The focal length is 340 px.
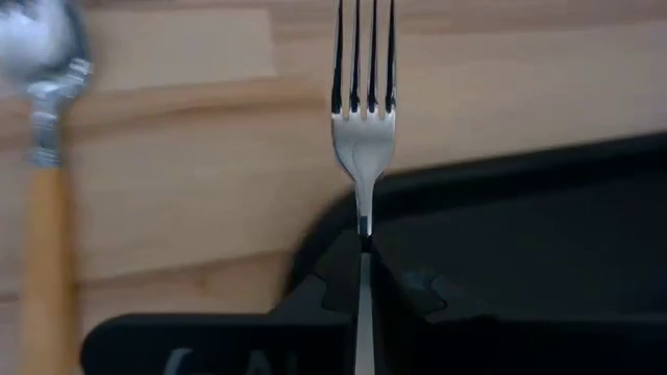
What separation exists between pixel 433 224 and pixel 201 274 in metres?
0.117

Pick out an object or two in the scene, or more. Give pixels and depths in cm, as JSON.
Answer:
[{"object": "spoon", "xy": [42, 156], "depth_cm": 15.2}, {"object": "fork", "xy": [367, 118], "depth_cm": 11.0}]

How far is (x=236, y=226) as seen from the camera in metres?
0.163

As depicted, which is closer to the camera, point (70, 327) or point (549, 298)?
point (70, 327)

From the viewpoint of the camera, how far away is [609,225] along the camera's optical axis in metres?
0.194

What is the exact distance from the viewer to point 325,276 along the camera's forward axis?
0.072 m

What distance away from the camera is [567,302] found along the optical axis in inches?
7.17

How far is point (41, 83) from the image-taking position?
15.6 centimetres

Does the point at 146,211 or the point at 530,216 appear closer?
the point at 146,211

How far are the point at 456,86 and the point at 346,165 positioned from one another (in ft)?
0.380

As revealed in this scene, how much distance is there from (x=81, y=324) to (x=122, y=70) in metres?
0.121

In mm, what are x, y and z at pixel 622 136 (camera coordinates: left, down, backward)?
(-177, -33, -206)

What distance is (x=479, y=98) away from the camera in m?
0.192

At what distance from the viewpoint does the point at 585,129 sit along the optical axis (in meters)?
0.205

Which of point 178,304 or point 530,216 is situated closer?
point 178,304

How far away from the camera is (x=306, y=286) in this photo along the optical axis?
0.223 ft

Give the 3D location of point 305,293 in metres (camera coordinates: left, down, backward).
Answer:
(0.006, 0.020, -0.065)

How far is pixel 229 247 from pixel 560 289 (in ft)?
0.580
